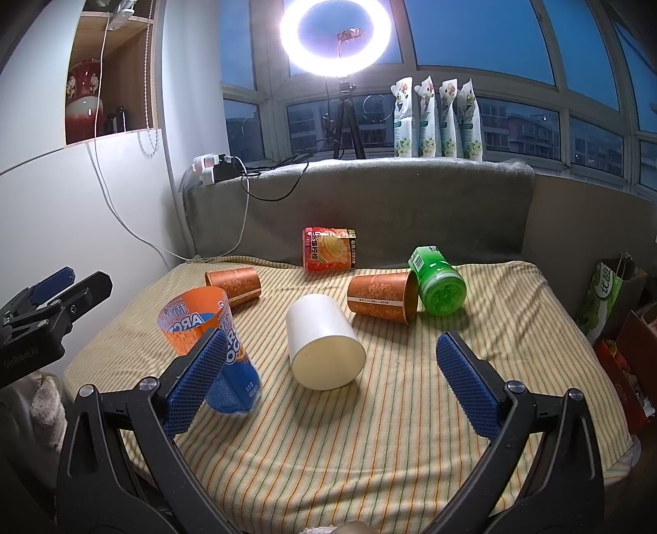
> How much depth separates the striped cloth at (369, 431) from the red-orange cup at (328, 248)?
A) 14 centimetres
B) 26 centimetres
B
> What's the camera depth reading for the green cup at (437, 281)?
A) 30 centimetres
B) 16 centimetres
A
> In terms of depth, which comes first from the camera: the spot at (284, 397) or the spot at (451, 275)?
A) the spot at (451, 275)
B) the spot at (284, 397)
B
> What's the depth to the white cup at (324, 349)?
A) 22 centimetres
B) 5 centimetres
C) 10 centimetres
A
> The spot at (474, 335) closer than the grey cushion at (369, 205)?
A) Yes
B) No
A
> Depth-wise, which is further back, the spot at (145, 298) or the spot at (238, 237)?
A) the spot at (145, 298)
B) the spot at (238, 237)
B
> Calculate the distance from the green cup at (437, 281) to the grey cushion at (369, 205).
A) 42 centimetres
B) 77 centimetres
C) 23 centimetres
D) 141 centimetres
C
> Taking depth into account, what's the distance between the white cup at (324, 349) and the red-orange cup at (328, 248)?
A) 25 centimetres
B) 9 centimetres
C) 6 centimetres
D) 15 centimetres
A
